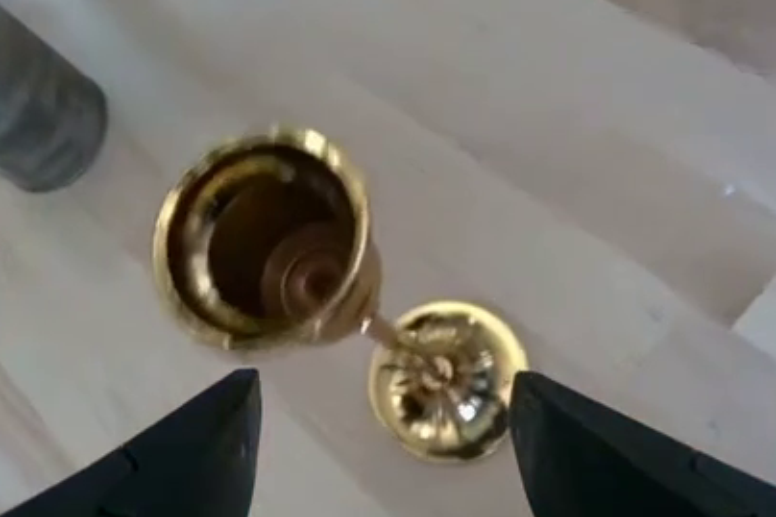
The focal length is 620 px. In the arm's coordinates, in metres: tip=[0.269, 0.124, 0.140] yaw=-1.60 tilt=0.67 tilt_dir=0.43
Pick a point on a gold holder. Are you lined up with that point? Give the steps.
Gold holder: at (266, 256)
Going straight down, the gripper lands at: (486, 422)
Gap right in the picture ≈ -0.016 m
Gap up in the picture ≈ 0.022 m
Picture right, in the arm's axes = (cos(yaw), sin(yaw)) = (cos(-1.60), sin(-1.60)) = (-0.029, -1.000)
Picture up, in the arm's axes = (-sin(yaw), cos(yaw)) = (1.000, -0.029)
Move = gap right × picture right + gap up × picture up = -0.016 × (-0.029, -1.000) + 0.022 × (1.000, -0.029) = (0.022, 0.015) m
Target = tip + move = (0.269, 0.124) + (0.022, 0.015) = (0.291, 0.139) m
Distance to move = √(0.022² + 0.015²) = 0.027 m
Lined up (within 0.02 m)? 0.027 ≥ 0.02, so no
